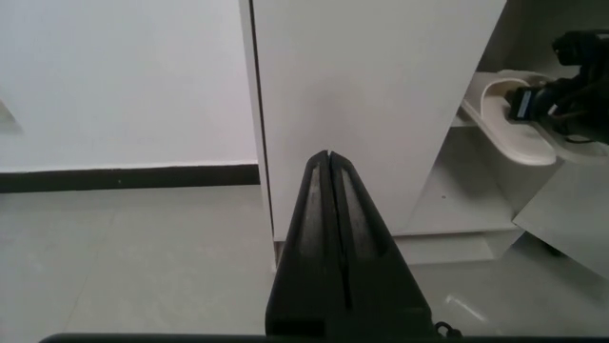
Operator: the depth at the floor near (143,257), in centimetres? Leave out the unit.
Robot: 72.3
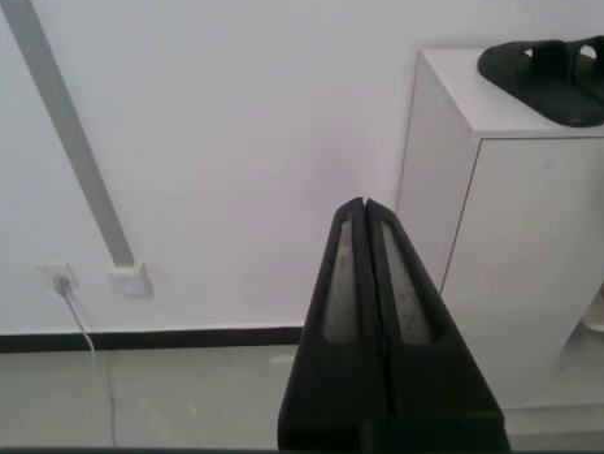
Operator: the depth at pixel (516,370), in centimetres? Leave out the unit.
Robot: 82.0
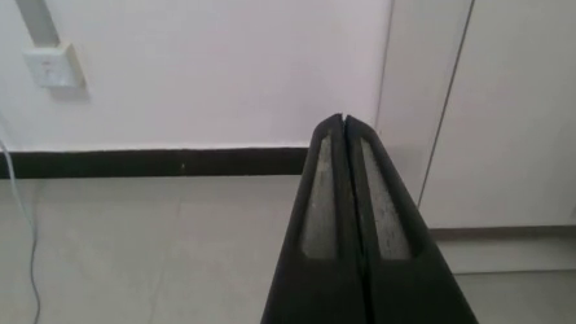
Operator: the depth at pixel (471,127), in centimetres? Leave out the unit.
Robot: 54.6
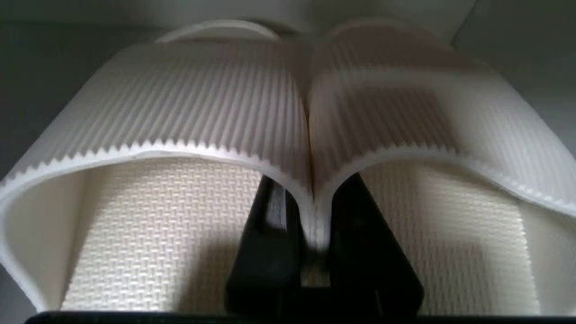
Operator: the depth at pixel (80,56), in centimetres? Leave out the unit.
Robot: 18.6
